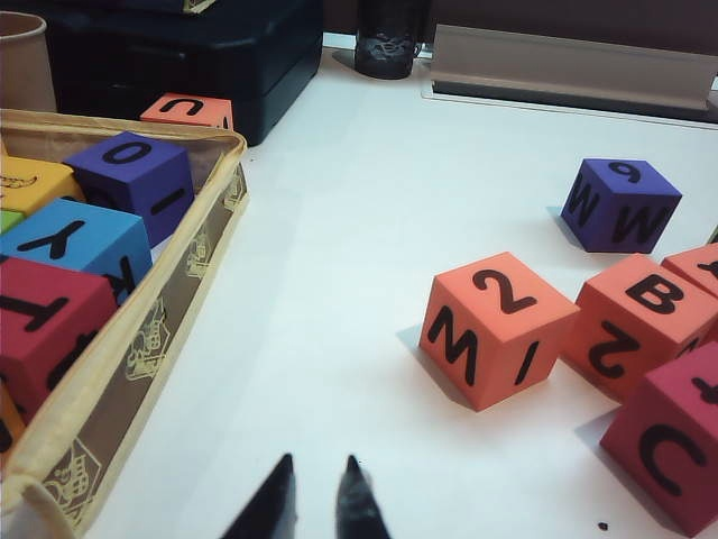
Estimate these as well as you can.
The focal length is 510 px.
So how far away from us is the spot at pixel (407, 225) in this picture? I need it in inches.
14.9 in
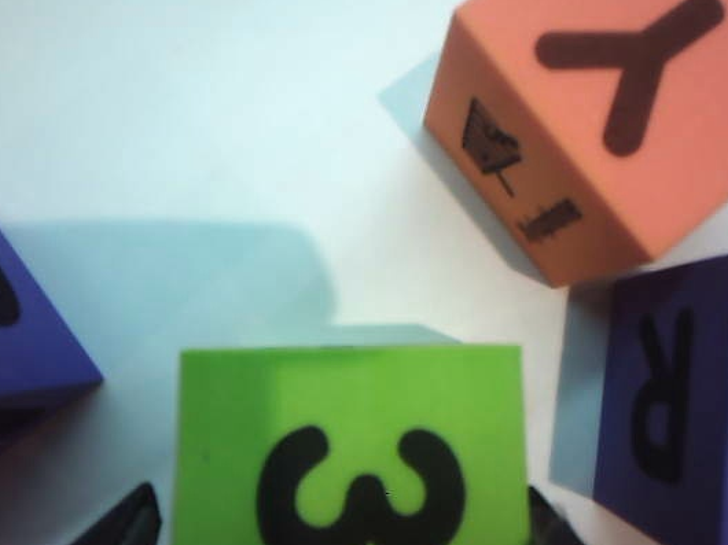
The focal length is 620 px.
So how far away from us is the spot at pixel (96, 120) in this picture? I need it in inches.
5.8 in
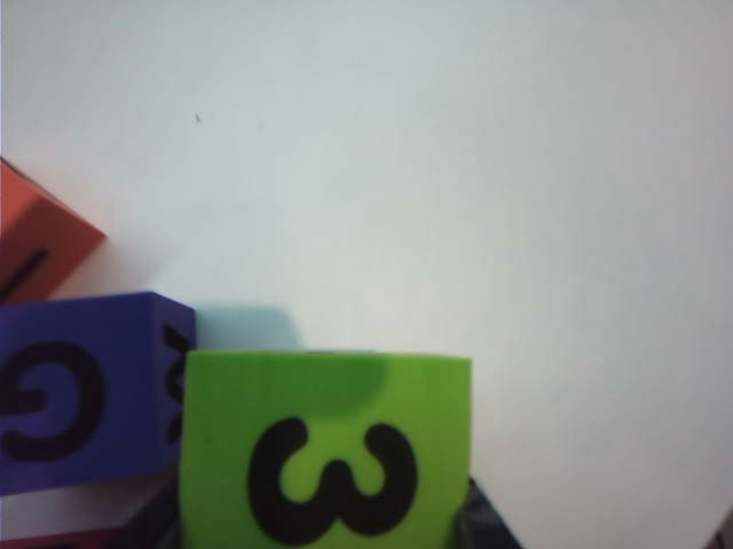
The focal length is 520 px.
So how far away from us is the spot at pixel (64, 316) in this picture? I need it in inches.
5.6 in
